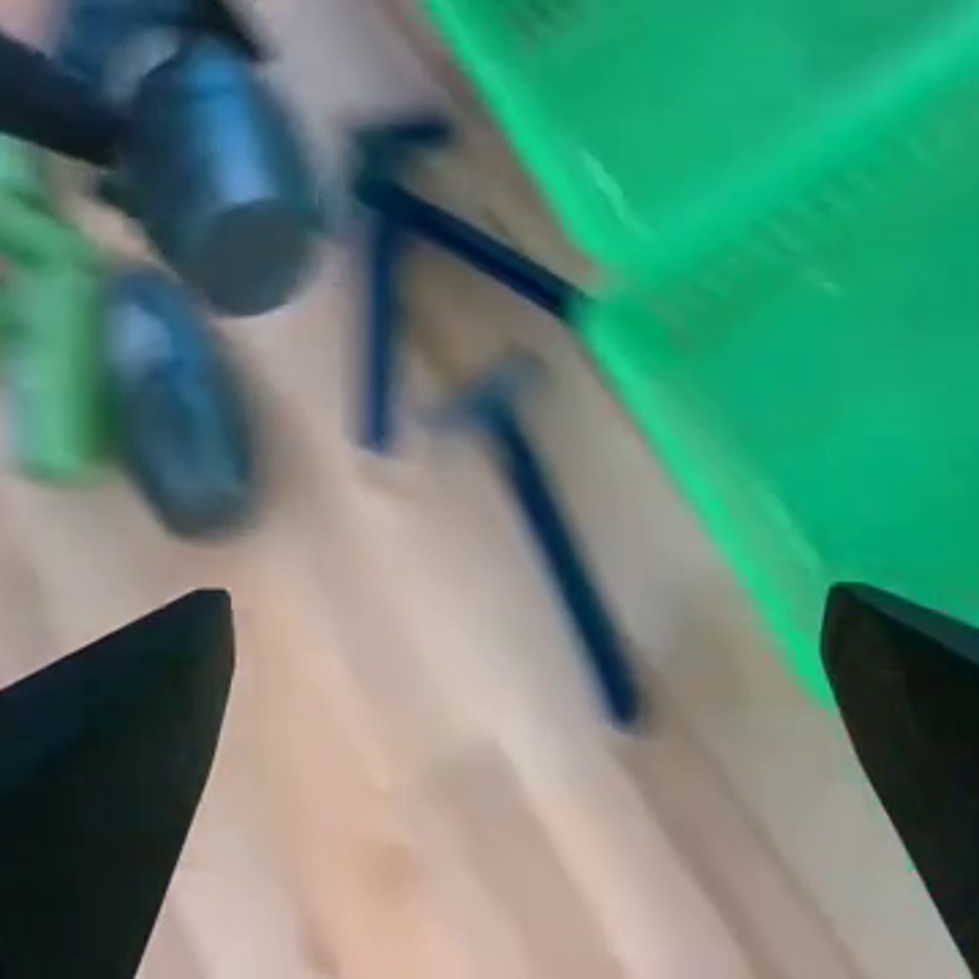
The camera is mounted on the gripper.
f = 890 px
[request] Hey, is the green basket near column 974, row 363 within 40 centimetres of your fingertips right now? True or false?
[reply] true
